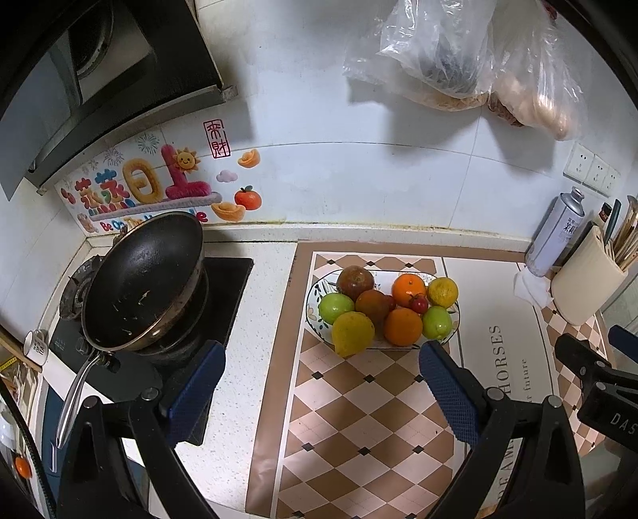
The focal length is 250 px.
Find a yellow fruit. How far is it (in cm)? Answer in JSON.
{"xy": [353, 328], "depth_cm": 33.2}
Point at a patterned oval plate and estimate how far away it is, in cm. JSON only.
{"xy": [384, 278], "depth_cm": 45.5}
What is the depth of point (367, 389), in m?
0.347
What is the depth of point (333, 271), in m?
0.466
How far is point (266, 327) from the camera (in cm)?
43.3
